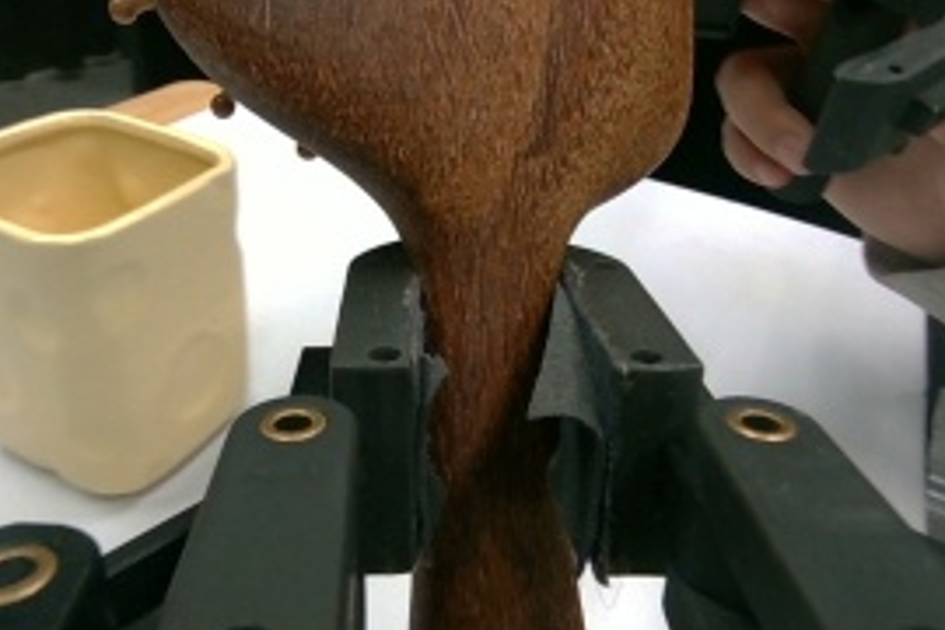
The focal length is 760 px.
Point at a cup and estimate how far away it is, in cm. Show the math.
Pixel: (68, 208)
Opposite edges: (44, 115), (164, 474)
Apparent size = √((164 - 44)² + (474 - 115)²) = 379 px
Physical size ≈ 13.4 cm
Distance = focal length · physical size / apparent size = 760 · 13.4 / 379 = 26.9 cm
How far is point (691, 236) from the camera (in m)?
0.471
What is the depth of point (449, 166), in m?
0.095
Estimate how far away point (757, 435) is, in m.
0.075
